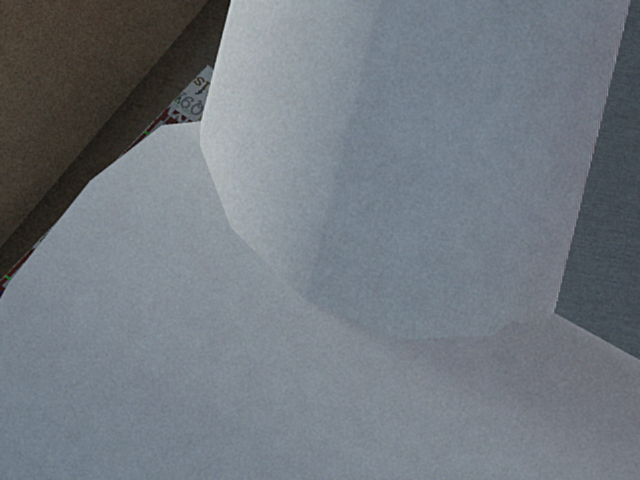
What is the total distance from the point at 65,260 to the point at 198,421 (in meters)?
0.028

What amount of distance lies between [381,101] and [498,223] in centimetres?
2.3

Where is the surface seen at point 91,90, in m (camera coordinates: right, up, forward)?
(-0.112, 0.073, 0.549)

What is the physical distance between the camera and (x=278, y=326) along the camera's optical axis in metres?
0.143

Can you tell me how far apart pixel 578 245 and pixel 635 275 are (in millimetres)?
32

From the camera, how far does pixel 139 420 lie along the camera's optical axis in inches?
5.51

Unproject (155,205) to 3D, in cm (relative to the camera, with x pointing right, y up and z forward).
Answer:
(-2.2, 0.5, 15.1)

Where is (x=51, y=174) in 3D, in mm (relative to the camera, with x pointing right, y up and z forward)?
(-134, 33, 559)

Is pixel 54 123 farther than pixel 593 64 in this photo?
Yes

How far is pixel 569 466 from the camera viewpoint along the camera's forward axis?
137 mm

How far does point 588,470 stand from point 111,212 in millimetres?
70

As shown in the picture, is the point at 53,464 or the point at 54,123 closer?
the point at 53,464

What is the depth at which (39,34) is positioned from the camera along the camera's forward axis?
47.8 cm

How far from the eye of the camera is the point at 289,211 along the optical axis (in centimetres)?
14.8

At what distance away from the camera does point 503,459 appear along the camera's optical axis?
5.41 inches

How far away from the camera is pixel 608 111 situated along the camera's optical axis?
0.600 meters

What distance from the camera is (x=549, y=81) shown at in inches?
5.92

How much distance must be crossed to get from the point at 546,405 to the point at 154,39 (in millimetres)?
472

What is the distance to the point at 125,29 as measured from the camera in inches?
21.55

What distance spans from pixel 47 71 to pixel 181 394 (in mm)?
388
